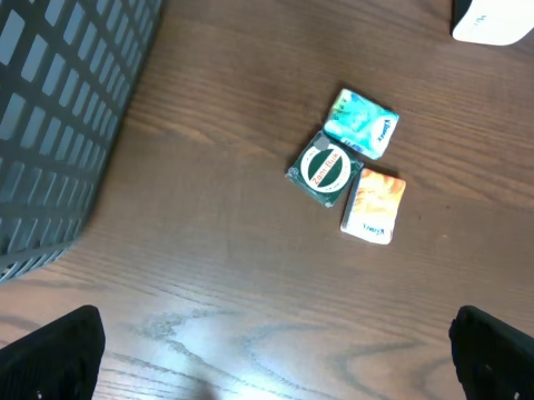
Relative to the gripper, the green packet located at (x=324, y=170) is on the right.
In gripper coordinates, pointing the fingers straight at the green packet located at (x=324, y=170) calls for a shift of 55 mm to the right and 74 mm down.
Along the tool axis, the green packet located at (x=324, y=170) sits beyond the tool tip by 303 mm.
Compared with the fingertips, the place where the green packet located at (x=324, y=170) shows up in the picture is higher.
